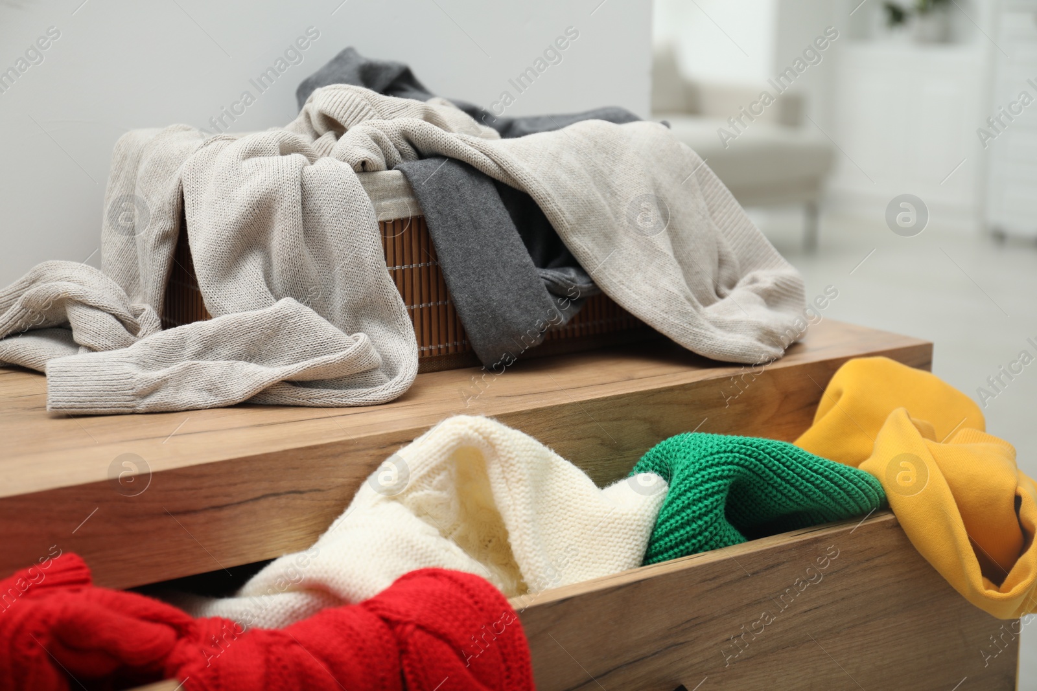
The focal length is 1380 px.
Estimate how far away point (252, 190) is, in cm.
101.7
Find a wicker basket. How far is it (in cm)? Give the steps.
Location: (423, 291)
Opposite edges: (174, 254), (651, 333)
Size in pixels = √((651 - 174)² + (333 - 254)²) = 483 px
Actual size ≈ 38.6 cm
Distance = focal length · actual size / size in pixels = 1380 · 38.6 / 483 = 110.3 cm
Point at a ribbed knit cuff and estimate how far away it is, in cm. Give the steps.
Location: (91, 385)
Opposite edges: (46, 381), (135, 386)
Size in pixels = √((135 - 46)² + (386 - 381)²) = 89 px
Actual size ≈ 6.2 cm
Distance = focal length · actual size / size in pixels = 1380 · 6.2 / 89 = 96.1 cm
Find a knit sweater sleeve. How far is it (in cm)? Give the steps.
Location: (212, 364)
Opposite edges: (46, 388), (371, 342)
Size in pixels = √((371 - 46)² + (388 - 342)²) = 328 px
Actual size ≈ 23.6 cm
Distance = focal length · actual size / size in pixels = 1380 · 23.6 / 328 = 99.3 cm
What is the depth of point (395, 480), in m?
0.927
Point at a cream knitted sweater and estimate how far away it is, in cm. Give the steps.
Location: (456, 528)
Opposite edges: (174, 598), (664, 482)
Size in pixels = √((664 - 174)² + (598 - 482)²) = 504 px
Actual size ≈ 34.1 cm
Distance = focal length · actual size / size in pixels = 1380 · 34.1 / 504 = 93.4 cm
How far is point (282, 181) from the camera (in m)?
1.019
